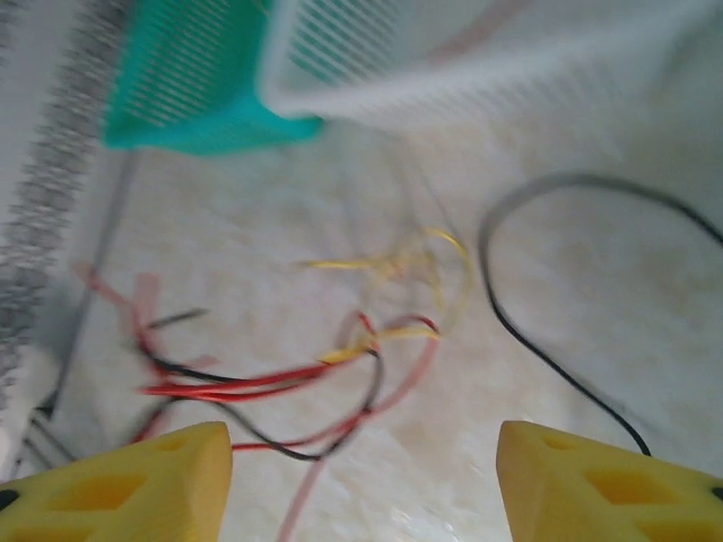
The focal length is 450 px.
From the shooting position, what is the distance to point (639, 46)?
6.55 inches

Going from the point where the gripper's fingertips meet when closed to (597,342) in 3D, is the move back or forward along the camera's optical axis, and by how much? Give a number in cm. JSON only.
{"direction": "forward", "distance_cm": 14.9}

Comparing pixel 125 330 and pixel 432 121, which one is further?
pixel 125 330

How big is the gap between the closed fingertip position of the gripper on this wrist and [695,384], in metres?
0.201

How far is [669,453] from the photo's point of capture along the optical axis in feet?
0.696

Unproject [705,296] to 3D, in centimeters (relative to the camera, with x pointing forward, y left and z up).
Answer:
(21.9, -17.1, -1.0)

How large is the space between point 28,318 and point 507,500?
0.750 metres

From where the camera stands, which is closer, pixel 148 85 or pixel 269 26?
pixel 269 26

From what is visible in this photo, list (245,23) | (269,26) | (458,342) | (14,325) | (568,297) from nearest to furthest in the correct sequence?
1. (568,297)
2. (458,342)
3. (269,26)
4. (245,23)
5. (14,325)

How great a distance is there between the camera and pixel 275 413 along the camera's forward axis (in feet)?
1.208

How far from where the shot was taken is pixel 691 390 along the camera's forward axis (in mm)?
213

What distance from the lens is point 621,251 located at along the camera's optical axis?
0.806ft

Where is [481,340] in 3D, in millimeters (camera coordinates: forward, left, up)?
(281, -76, -41)

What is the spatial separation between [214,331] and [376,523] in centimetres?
24.4

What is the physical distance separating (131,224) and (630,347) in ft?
1.983

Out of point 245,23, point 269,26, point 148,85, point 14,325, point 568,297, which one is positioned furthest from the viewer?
point 14,325

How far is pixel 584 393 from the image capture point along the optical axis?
239 millimetres

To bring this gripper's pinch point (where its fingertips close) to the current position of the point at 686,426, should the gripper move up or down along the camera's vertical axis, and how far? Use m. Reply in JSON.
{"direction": "down", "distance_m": 0.037}

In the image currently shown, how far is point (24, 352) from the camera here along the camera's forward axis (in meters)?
0.637

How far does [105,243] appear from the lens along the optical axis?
25.41 inches

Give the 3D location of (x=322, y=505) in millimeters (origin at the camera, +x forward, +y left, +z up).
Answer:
(320, 28, -166)

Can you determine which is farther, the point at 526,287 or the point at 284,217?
the point at 284,217

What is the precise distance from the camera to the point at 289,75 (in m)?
0.310

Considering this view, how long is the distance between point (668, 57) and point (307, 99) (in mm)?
211

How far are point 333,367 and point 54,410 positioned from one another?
1.667ft

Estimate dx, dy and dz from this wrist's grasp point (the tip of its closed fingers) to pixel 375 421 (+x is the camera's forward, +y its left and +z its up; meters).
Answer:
(0.218, -0.009, -0.067)

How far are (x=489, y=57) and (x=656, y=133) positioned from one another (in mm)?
120
